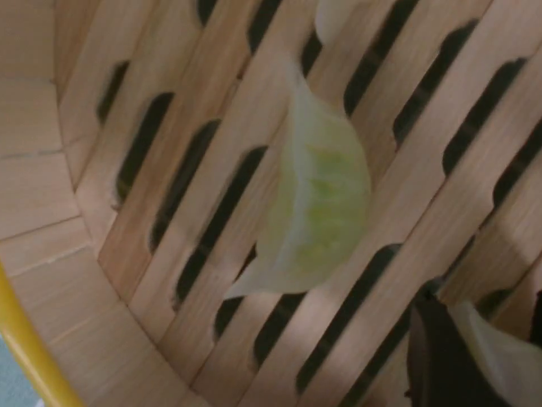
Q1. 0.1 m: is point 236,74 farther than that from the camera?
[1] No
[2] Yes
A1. 2

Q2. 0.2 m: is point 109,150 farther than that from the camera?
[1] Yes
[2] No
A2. 2

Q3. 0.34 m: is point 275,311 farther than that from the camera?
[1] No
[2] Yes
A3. 1

